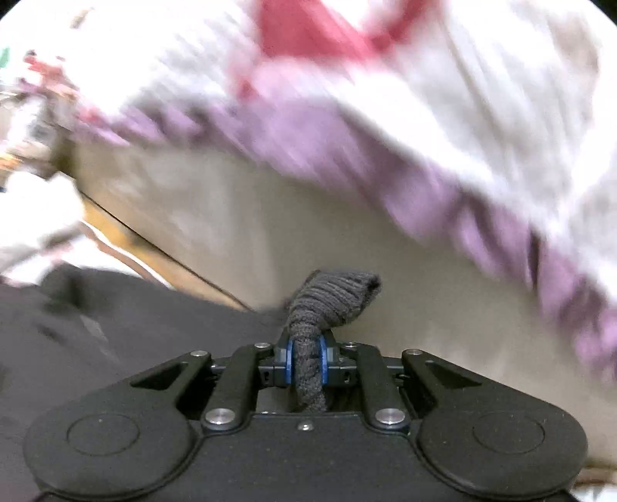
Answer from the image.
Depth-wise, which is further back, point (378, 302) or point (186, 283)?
Point (186, 283).

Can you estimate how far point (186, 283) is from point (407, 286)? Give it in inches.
Approximately 11.2 in.

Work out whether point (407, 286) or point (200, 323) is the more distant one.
Point (200, 323).

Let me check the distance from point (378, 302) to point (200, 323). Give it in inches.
Approximately 7.1 in.

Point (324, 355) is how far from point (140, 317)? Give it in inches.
Approximately 9.5 in.

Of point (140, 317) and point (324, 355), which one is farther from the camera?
Point (140, 317).

